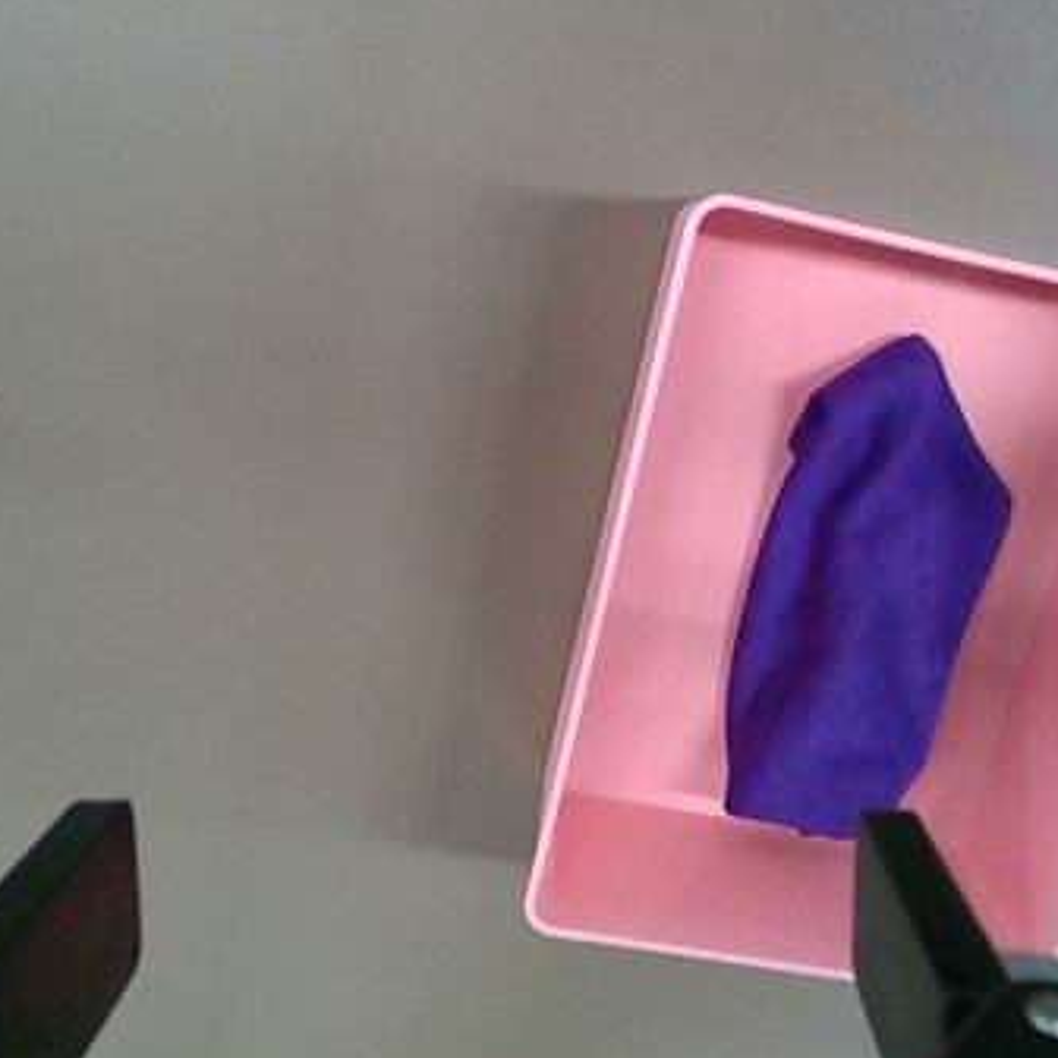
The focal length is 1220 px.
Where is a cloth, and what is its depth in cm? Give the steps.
Location: (864, 593)
Edge pixels: (800, 830), (935, 355)
Size in the image = √((935 − 800)² + (830 − 355)²) = 494 px
Actual size ≈ 23.5 cm
Depth = focal length × actual size / size in the image = 1220 × 23.5 / 494 = 58.0 cm
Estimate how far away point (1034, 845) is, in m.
0.57
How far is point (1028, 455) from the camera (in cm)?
58.2
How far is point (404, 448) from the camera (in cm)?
56.6
